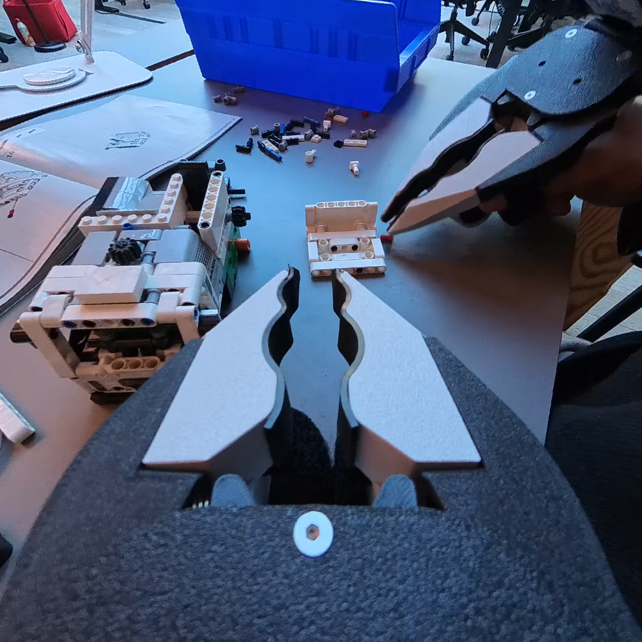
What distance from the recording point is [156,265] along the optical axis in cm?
15.3

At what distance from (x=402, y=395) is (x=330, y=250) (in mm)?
183

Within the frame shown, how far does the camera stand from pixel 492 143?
0.20m

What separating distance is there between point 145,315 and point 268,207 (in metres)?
0.18

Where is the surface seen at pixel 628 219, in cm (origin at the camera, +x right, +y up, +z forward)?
(24.2, 8.0, 25.4)

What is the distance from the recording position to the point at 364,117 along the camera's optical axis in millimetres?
382

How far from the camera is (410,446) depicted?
0.221 feet

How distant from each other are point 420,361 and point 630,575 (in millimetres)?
137

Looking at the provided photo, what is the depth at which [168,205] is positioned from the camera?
0.18 meters

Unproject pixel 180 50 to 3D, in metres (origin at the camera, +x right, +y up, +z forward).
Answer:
(-0.233, 0.450, 0.517)

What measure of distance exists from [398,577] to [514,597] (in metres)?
0.01

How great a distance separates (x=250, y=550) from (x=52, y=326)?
0.459ft

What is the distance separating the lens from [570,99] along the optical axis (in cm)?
17.7

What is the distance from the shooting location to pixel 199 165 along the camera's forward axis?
0.19m

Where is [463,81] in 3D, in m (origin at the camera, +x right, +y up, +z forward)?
(0.205, 0.345, 0.453)

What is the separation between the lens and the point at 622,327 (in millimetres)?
1118

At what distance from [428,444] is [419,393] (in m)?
0.01

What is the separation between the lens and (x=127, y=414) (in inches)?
2.89
